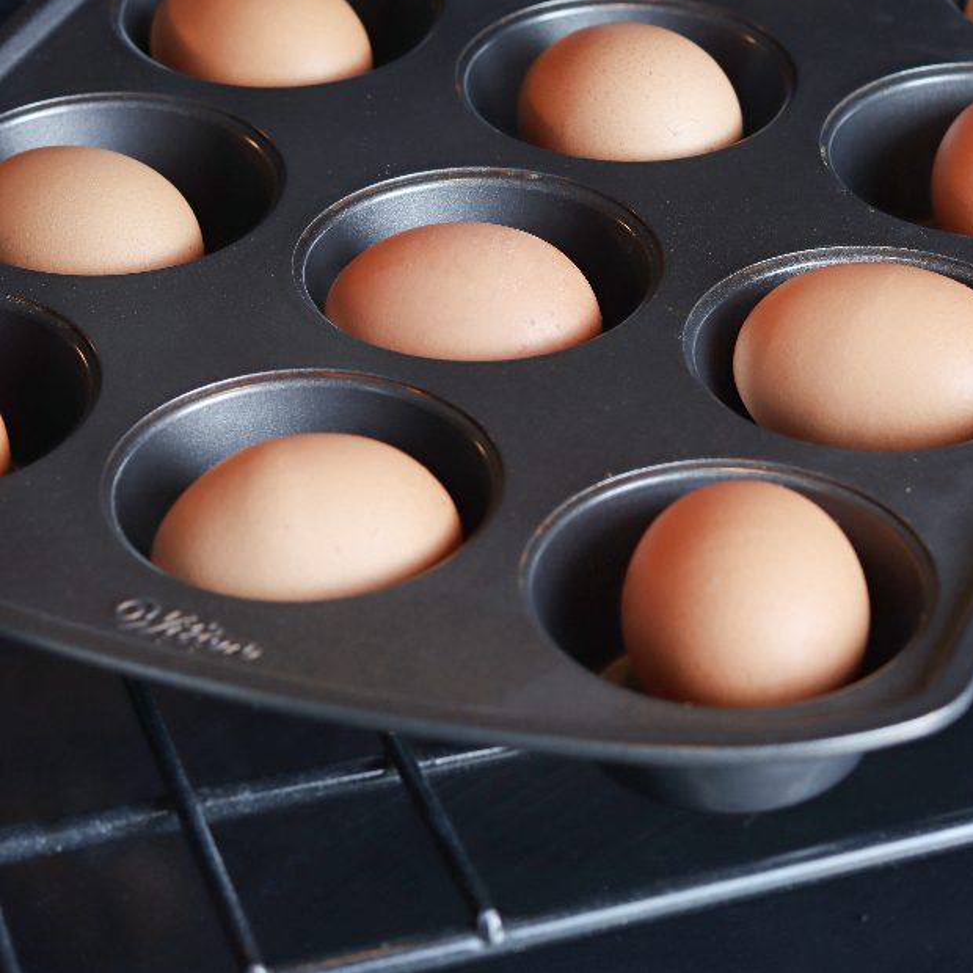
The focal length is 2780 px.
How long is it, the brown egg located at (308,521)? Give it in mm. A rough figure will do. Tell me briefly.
Measured end to end, the brown egg located at (308,521) is approximately 55 millimetres.
